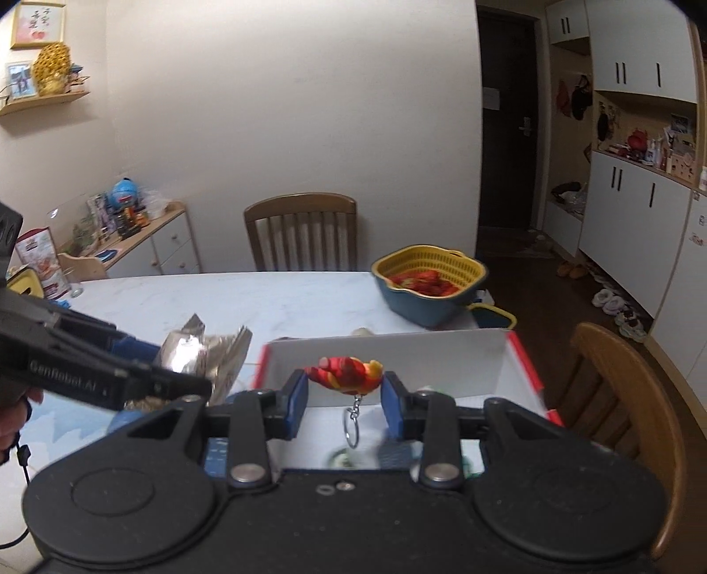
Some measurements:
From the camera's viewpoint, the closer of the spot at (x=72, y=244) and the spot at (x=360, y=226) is the spot at (x=72, y=244).
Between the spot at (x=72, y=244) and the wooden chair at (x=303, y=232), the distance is 1.0 m.
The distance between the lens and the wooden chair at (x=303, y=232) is 1.4 m.
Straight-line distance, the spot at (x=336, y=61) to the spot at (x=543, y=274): 2.1 m.
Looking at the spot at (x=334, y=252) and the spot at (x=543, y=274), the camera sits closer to the spot at (x=334, y=252).
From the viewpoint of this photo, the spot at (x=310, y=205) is 1.3 m away.
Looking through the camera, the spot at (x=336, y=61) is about 1.0 m away.
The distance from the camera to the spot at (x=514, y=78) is 2.1 m.
